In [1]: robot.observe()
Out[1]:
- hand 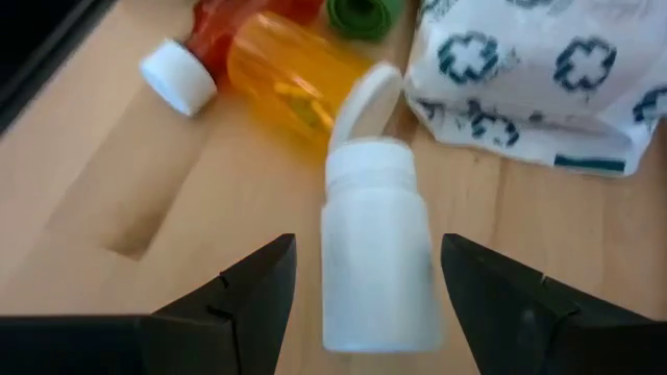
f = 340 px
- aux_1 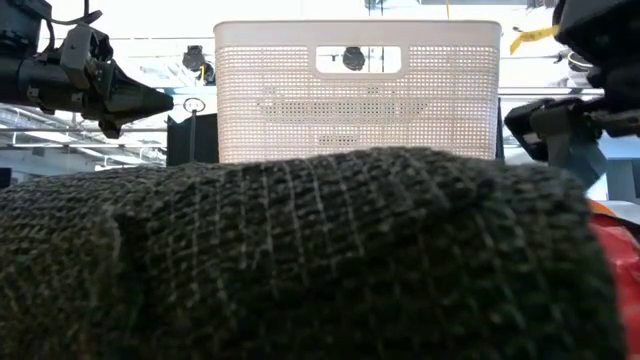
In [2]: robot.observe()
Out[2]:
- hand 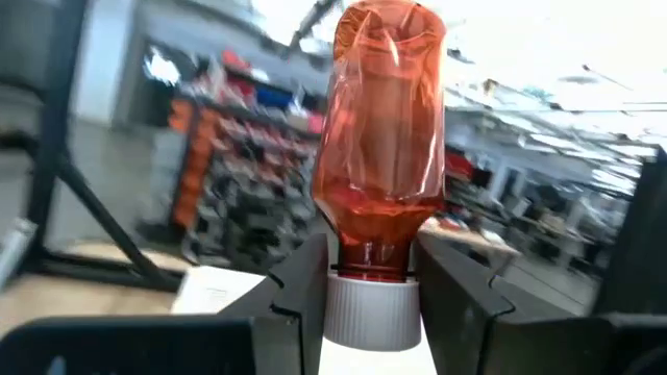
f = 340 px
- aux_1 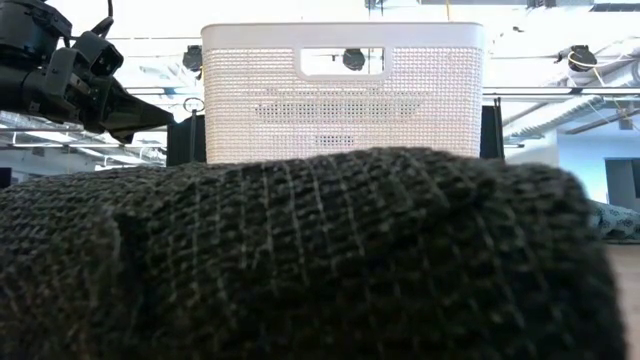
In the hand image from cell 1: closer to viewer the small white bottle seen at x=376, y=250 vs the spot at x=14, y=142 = the small white bottle seen at x=376, y=250
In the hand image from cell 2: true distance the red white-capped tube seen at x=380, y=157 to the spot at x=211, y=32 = 4564 mm
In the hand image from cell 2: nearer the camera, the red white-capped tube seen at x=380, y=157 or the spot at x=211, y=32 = the red white-capped tube seen at x=380, y=157
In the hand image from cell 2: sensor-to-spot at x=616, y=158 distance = 3912 mm
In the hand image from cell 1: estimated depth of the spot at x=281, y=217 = 146 mm
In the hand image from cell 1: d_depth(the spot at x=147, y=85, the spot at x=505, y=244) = 25 mm
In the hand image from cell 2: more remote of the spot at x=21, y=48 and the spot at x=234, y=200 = the spot at x=21, y=48
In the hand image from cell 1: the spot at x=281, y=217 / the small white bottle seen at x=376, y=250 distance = 50 mm
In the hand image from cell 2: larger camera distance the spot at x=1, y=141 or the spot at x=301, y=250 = the spot at x=1, y=141
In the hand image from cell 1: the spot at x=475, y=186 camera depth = 158 mm
